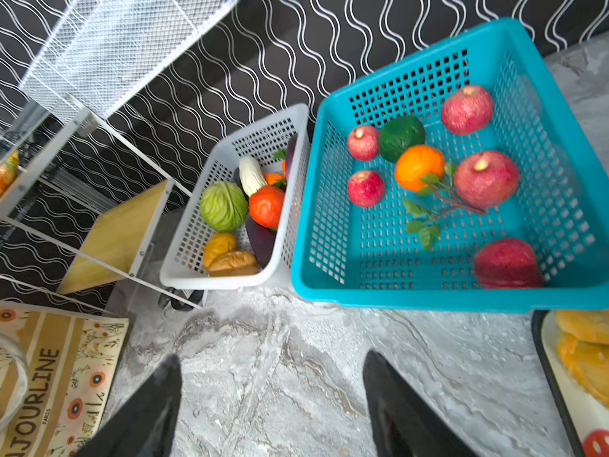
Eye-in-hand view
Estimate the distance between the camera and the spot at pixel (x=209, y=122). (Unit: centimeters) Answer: Around 56.0 centimetres
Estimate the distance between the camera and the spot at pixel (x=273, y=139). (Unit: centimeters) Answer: Around 55.6 centimetres
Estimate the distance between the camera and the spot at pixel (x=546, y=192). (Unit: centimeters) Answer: Around 27.5 centimetres
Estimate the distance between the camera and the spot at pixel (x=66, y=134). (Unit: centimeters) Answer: Around 33.8 centimetres
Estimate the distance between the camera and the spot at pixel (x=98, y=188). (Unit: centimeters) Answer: Around 74.8 centimetres
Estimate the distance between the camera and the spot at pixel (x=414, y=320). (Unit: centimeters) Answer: Around 32.5 centimetres
